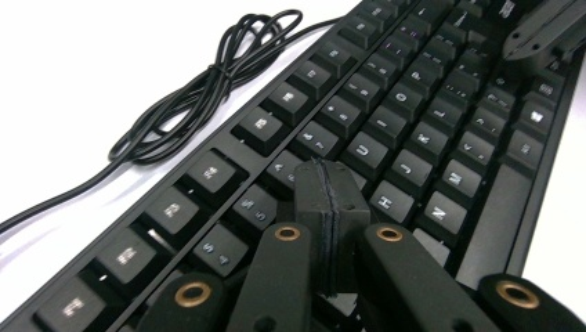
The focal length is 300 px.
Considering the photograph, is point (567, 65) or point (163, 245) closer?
point (163, 245)

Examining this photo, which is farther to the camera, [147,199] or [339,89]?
[339,89]

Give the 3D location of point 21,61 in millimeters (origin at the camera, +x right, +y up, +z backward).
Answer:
(-144, 55, -158)

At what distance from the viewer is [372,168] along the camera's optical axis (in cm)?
12.1

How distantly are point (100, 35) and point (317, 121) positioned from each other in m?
0.14

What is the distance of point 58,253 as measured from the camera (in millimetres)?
113

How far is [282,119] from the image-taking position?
13.1cm

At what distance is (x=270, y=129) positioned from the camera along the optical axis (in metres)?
0.12

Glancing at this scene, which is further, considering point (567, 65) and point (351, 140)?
point (567, 65)

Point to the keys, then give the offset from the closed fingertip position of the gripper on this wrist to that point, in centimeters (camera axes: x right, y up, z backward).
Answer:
[366, 151], offset (2.1, 1.3, -1.1)

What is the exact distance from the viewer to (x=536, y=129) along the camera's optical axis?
0.14 metres

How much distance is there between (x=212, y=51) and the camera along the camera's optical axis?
17.5 cm

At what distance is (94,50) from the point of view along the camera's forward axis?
0.549 feet

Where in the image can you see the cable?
[201, 89]

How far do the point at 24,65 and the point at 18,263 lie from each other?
4.25 inches

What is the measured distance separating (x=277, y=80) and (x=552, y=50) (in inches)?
5.23

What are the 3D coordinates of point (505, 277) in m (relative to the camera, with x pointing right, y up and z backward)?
(0.040, -0.021, -0.056)

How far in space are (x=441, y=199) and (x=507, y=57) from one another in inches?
3.48

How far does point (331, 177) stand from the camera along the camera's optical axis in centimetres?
9.0
